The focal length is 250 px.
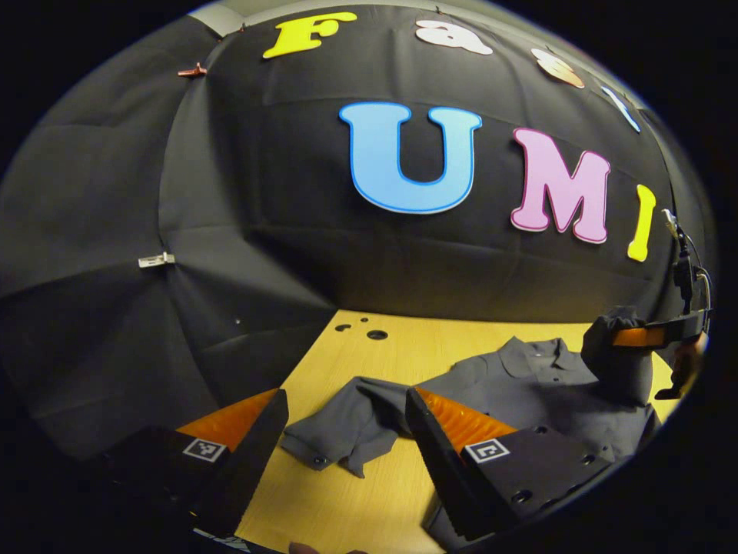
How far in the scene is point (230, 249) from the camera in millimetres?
556

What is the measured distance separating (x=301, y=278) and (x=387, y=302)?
0.25 m

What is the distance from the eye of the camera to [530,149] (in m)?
0.43

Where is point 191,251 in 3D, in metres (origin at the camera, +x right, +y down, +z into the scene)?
(-0.432, -0.074, 0.489)

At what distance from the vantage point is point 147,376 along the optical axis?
0.34m

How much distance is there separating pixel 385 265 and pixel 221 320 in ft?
1.52

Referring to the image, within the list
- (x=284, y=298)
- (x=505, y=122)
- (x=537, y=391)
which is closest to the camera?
(x=537, y=391)

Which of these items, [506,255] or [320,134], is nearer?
[320,134]

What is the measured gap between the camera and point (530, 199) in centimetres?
48.2

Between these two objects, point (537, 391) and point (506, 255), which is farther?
point (506, 255)

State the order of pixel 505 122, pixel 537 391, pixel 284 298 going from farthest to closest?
pixel 284 298, pixel 505 122, pixel 537 391

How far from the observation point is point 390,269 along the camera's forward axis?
2.064 feet

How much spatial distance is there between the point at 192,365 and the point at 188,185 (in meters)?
0.52

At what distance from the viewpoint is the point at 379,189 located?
518 millimetres

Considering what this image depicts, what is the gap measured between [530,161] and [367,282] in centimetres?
56.8

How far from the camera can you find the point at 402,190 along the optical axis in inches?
20.25

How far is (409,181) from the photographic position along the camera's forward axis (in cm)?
50.6

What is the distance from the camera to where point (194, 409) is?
0.44 metres

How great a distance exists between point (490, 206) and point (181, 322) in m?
0.82

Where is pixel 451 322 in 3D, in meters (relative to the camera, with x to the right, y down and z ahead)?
(0.236, 0.145, 0.661)

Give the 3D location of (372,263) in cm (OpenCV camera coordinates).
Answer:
(0.9, -3.9, 62.5)

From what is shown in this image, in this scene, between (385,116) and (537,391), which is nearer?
(537,391)

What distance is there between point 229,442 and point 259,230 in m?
0.61
